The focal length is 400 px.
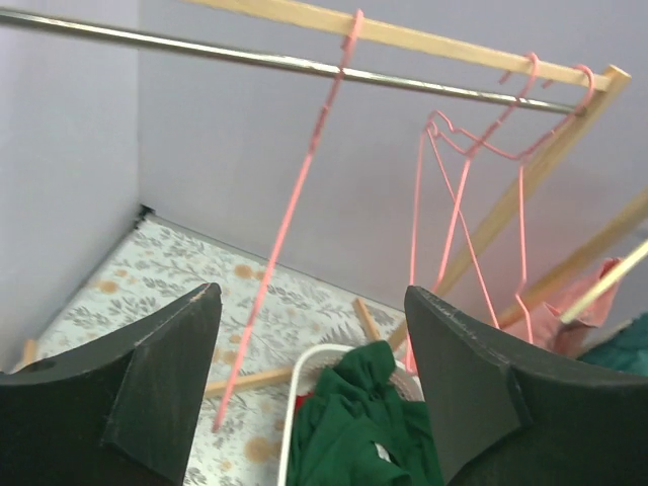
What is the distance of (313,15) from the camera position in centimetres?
24.5

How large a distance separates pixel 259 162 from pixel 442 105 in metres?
0.339

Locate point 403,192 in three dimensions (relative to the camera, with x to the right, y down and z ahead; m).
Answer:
(0.162, -0.099, 0.735)

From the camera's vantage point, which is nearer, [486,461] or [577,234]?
[486,461]

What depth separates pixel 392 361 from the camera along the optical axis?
2.276 ft

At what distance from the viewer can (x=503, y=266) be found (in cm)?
79.1

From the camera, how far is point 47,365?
0.074m

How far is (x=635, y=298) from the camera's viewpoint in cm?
74.1

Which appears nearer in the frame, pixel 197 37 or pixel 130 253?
pixel 197 37

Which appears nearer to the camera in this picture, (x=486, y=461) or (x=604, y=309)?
(x=486, y=461)

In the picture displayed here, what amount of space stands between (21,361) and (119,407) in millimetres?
703

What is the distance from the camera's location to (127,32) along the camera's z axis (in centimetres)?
21.8

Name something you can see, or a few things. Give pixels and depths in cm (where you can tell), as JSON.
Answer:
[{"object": "metal rail", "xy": [203, 49], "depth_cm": 23.8}, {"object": "hanger", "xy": [292, 203]}]

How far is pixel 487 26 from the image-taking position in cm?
54.6

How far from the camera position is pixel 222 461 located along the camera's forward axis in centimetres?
58.9

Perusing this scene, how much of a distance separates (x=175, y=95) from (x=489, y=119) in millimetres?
532

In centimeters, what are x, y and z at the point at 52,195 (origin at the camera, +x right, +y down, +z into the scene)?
(-38.3, -7.4, 57.0)
